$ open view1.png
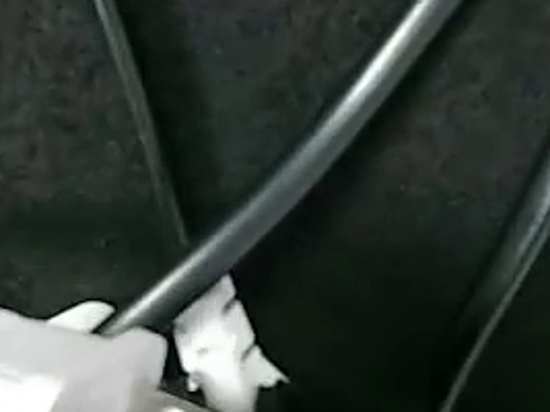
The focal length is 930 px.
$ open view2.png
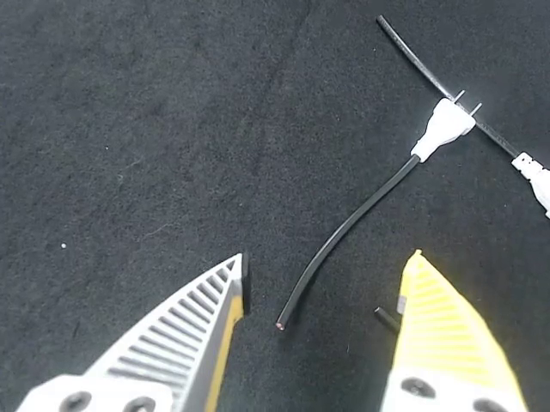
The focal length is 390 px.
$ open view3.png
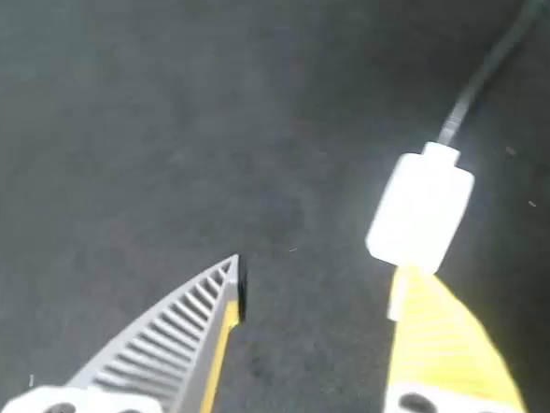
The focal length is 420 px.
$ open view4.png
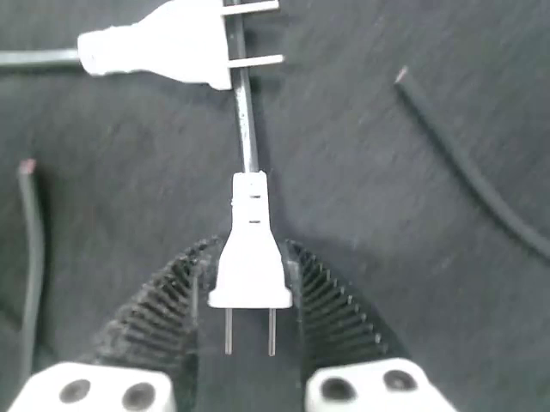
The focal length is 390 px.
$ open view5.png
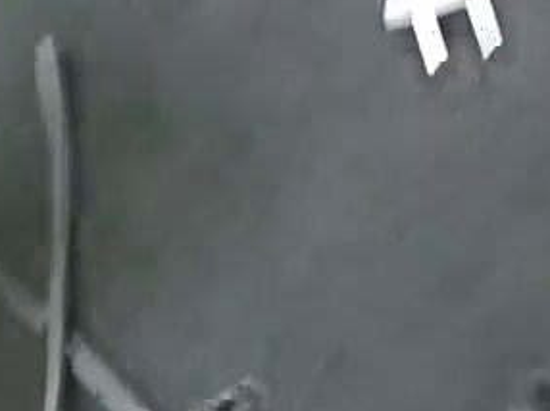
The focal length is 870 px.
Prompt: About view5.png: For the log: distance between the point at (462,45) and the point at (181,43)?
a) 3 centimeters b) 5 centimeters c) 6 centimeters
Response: c

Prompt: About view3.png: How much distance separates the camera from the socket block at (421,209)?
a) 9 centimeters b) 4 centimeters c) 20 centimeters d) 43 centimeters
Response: c

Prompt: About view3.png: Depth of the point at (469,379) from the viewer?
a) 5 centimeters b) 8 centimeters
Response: b

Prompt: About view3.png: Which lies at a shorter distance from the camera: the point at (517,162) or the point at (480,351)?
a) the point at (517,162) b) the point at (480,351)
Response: b

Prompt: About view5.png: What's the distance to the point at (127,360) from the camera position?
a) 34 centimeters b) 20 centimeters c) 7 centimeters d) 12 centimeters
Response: b

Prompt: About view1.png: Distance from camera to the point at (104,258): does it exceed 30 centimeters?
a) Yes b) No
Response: b

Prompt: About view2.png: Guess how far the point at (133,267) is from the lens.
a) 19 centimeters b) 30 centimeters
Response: a

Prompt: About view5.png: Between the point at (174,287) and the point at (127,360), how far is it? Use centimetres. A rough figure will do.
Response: 2 centimeters

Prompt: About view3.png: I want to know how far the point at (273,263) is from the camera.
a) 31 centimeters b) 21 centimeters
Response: b

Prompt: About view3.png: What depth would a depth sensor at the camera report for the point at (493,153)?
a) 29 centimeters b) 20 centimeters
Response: b

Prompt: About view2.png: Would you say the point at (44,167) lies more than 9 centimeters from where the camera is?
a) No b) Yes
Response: b

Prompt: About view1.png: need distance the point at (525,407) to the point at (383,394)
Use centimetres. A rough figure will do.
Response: 2 centimeters

